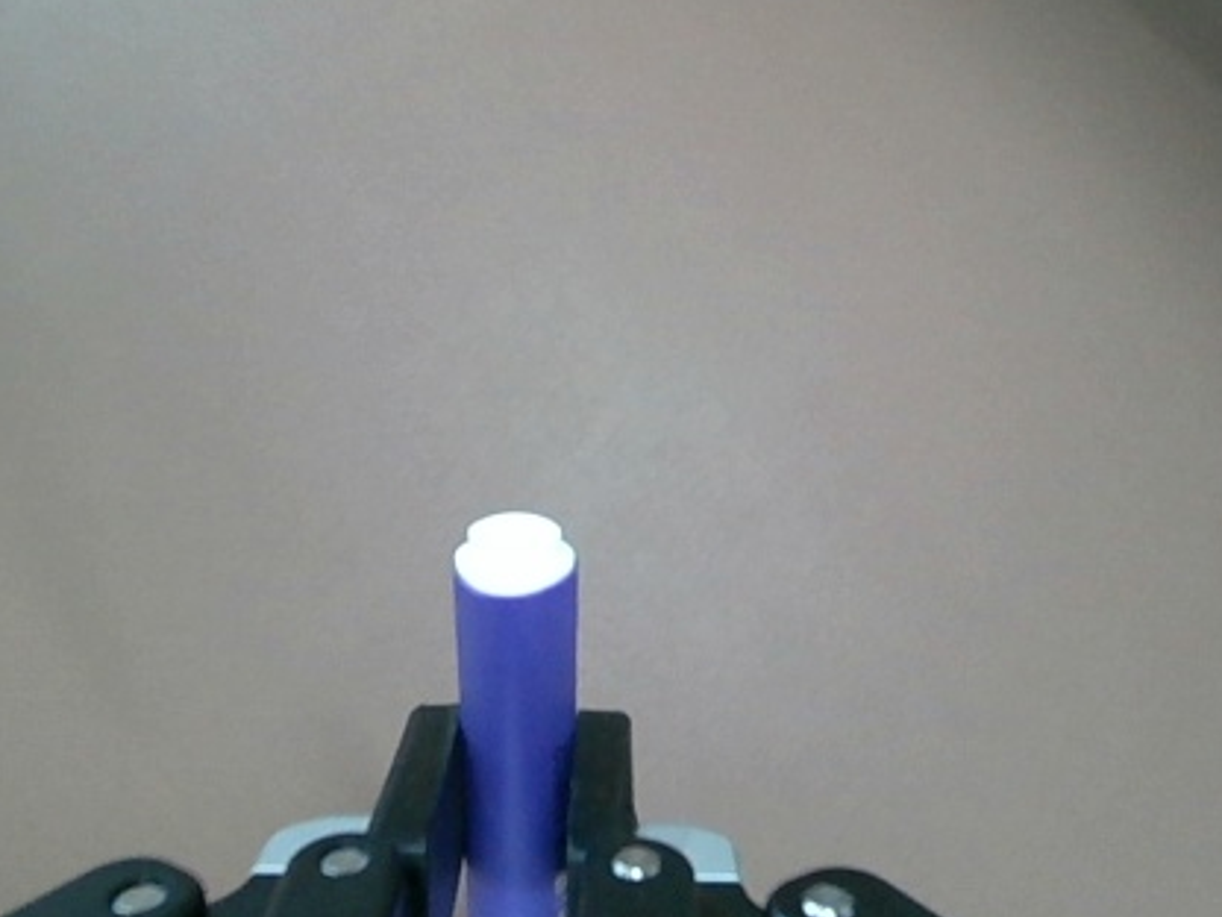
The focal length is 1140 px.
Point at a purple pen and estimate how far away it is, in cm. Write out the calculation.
Position in the image: (515, 565)
Edge pixels: (471, 777), (568, 777)
Size in the image = 568 − 471 = 97 px
Actual size ≈ 1.2 cm
Distance = focal length × actual size / size in the image = 1140 × 1.2 / 97 = 14.1 cm
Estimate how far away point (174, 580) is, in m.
0.386
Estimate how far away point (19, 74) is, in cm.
44.6
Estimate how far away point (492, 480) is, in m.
0.402
